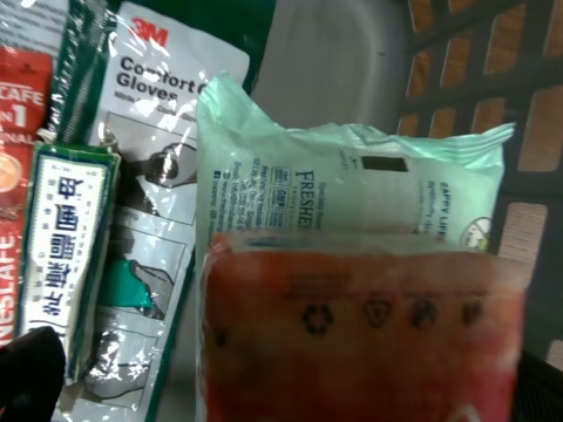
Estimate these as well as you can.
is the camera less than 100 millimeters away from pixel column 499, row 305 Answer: yes
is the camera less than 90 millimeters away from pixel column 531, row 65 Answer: no
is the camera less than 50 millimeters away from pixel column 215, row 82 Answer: no
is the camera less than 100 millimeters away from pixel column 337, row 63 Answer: no
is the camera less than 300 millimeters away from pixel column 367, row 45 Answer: yes
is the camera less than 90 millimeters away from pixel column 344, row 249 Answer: yes
